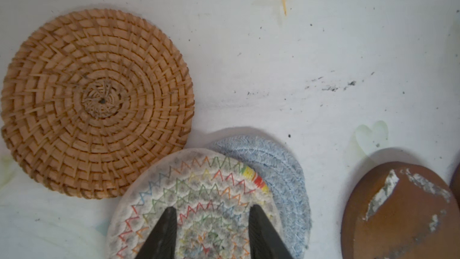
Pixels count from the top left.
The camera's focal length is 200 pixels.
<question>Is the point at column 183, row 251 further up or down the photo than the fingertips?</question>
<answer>down</answer>
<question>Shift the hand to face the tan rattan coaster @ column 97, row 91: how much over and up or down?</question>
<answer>left: 6.9 cm, then up: 3.8 cm</answer>
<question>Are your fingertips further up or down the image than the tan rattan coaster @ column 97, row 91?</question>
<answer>down</answer>
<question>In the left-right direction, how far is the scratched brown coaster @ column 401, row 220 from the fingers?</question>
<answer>right: 14.6 cm</answer>
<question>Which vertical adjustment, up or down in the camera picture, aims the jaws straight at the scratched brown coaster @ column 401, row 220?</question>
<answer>down</answer>
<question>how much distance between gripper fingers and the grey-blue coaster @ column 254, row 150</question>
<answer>5.9 cm</answer>
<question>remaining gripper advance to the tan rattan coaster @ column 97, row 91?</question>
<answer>5.3 cm</answer>
